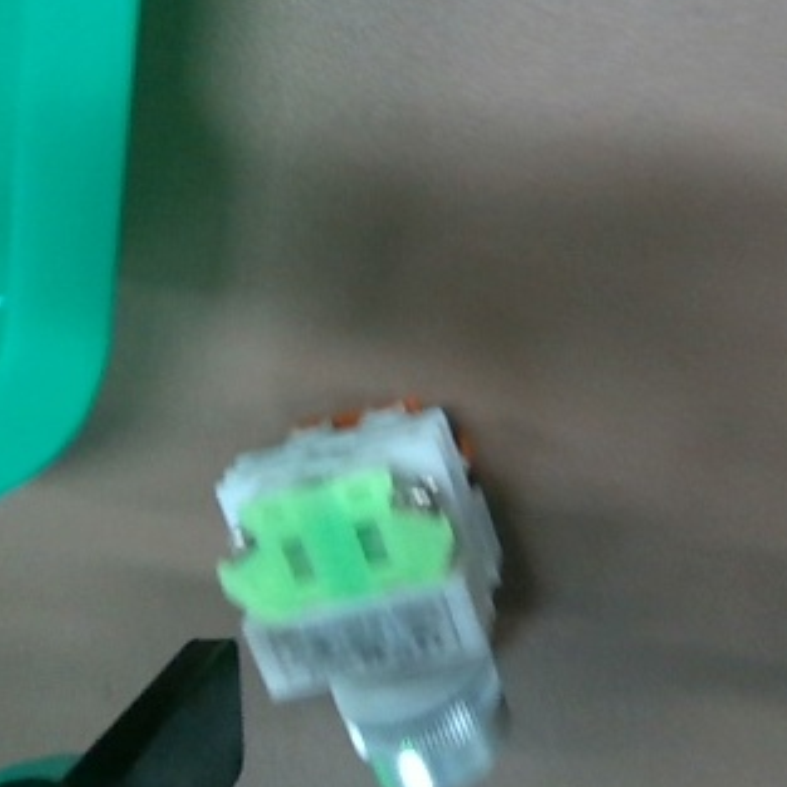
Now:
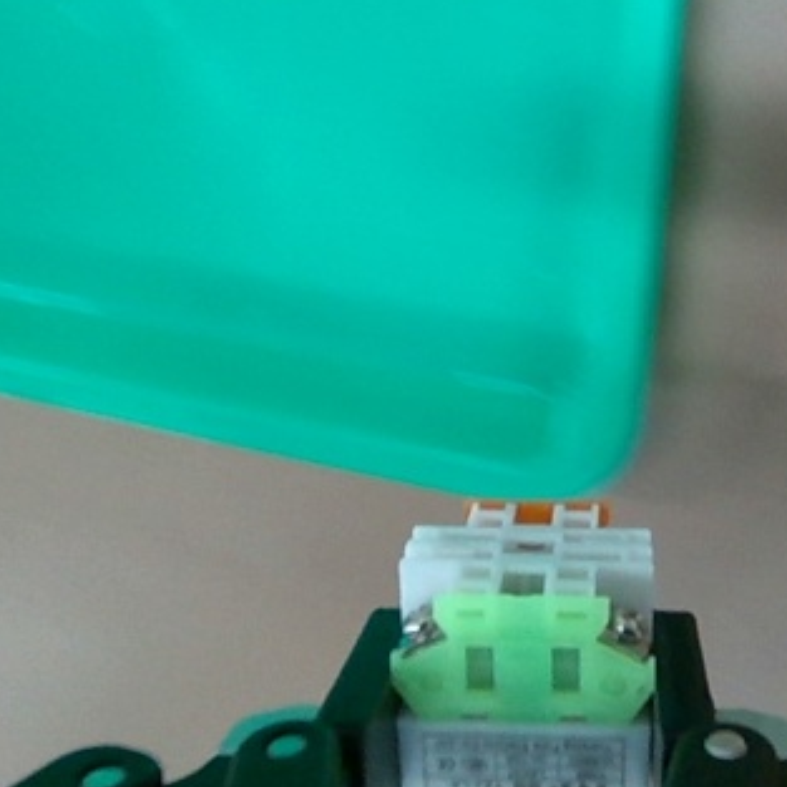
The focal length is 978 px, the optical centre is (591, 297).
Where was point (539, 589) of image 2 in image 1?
moved
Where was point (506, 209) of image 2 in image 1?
out of view
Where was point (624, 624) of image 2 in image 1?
moved
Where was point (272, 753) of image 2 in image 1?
on the gripper
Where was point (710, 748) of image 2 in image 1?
on the gripper
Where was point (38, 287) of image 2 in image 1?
out of view
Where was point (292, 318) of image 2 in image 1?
out of view
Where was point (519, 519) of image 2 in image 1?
moved
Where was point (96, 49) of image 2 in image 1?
out of view
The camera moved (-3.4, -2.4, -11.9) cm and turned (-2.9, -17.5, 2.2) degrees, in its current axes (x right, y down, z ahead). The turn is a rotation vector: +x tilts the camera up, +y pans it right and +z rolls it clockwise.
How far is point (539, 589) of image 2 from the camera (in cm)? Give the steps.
Match in image 1: it moved, so can't triangulate
Depth ≈ 14.0 cm
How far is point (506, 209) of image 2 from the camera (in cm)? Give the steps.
Match in image 1: out of view, so can't triangulate
Depth ≈ 28.7 cm
